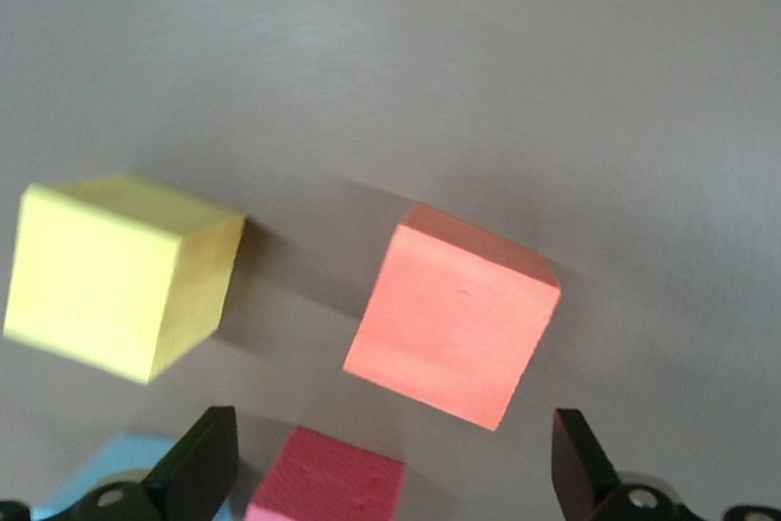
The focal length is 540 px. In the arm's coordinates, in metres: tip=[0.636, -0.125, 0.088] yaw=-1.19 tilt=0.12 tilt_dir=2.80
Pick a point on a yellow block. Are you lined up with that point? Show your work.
Yellow block: at (123, 258)
Where the gripper would land: (406, 389)
Error right in the picture ≈ -0.105 m
Error up in the picture ≈ 0.049 m
Picture right, in the arm's axes = (cos(yaw), sin(yaw)) = (cos(-1.19), sin(-1.19)) = (0.372, -0.928)
Picture up, in the arm's axes = (-sin(yaw), cos(yaw)) = (0.928, 0.372)
Move = error right × picture right + error up × picture up = -0.105 × (0.372, -0.928) + 0.049 × (0.928, 0.372) = (0.006, 0.116) m
New position = tip + move = (0.636, -0.125) + (0.006, 0.116) = (0.642, -0.009) m
Distance to move = √(0.006² + 0.116²) = 0.116 m
Lined up (within 0.02 m)? 0.116 ≥ 0.02, so no
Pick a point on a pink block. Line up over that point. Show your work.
Pink block: at (461, 302)
Where the gripper would land: (406, 389)
Error right in the picture ≈ 0.021 m
Error up in the picture ≈ 0.034 m
Picture right, in the arm's axes = (cos(yaw), sin(yaw)) = (cos(-1.19), sin(-1.19)) = (0.372, -0.928)
Picture up, in the arm's axes = (-sin(yaw), cos(yaw)) = (0.928, 0.372)
Move = error right × picture right + error up × picture up = 0.021 × (0.372, -0.928) + 0.034 × (0.928, 0.372) = (0.039, -0.007) m
New position = tip + move = (0.636, -0.125) + (0.039, -0.007) = (0.675, -0.132) m
Distance to move = √(0.039² + (-0.007)²) = 0.040 m
Lined up before moving (within 0.02 m)? 0.040 ≥ 0.02, so no
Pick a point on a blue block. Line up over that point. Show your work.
Blue block: at (126, 452)
Where the gripper would land: (406, 389)
Error right in the picture ≈ -0.152 m
Error up in the picture ≈ -0.064 m
Picture right, in the arm's axes = (cos(yaw), sin(yaw)) = (cos(-1.19), sin(-1.19)) = (0.372, -0.928)
Picture up, in the arm's axes = (-sin(yaw), cos(yaw)) = (0.928, 0.372)
Move = error right × picture right + error up × picture up = -0.152 × (0.372, -0.928) + (-0.064) × (0.928, 0.372) = (-0.116, 0.117) m
New position = tip + move = (0.636, -0.125) + (-0.116, 0.117) = (0.520, -0.008) m
Distance to move = √((-0.116)² + 0.117²) = 0.165 m
Lined up before moving (within 0.02 m)? 0.165 ≥ 0.02, so no
